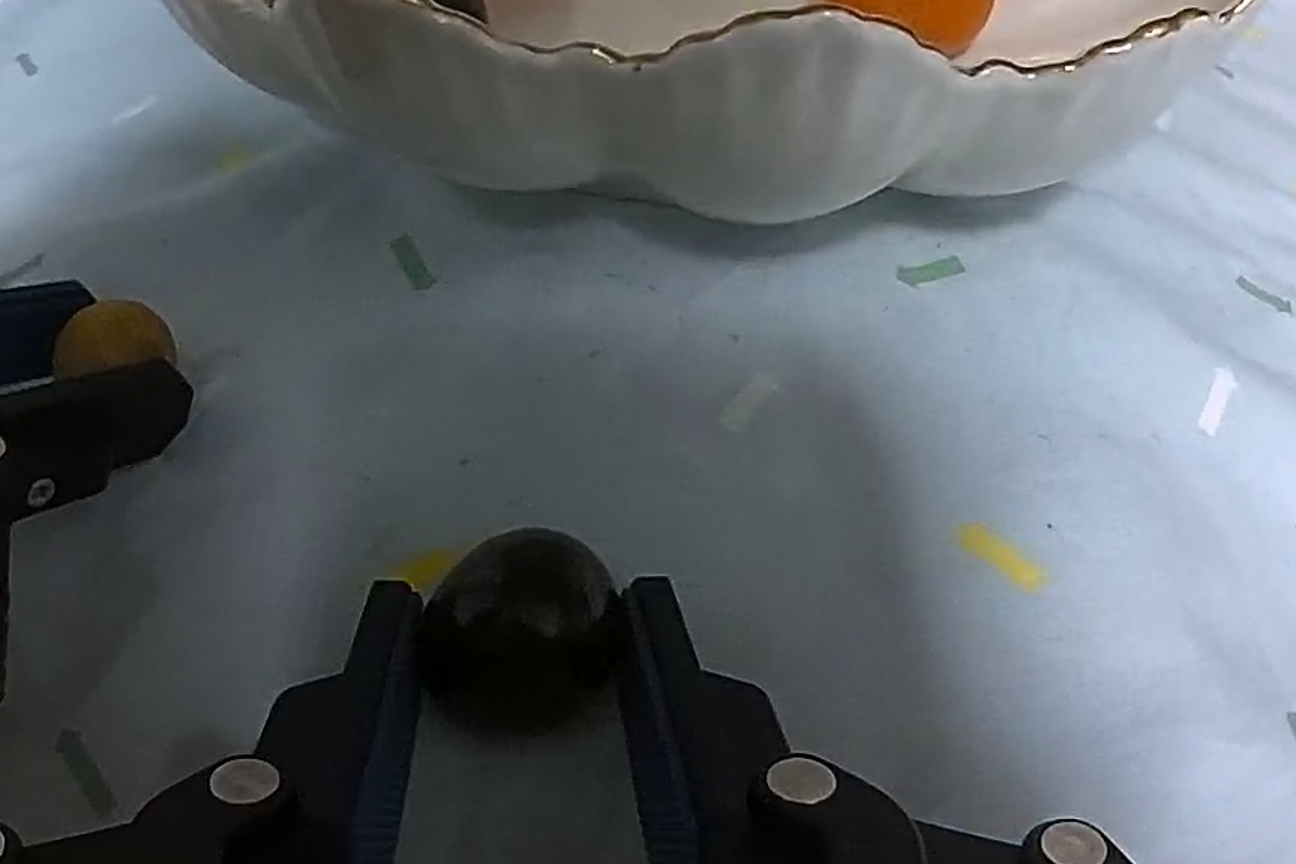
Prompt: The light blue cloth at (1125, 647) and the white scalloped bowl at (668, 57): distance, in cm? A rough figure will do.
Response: 11 centimetres

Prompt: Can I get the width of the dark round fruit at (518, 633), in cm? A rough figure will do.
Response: 3 centimetres

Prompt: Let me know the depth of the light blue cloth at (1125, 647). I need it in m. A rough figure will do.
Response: 0.12 metres

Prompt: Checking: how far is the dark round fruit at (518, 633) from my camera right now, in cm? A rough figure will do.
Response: 11 centimetres

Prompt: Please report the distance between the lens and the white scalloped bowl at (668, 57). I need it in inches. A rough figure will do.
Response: 4 inches

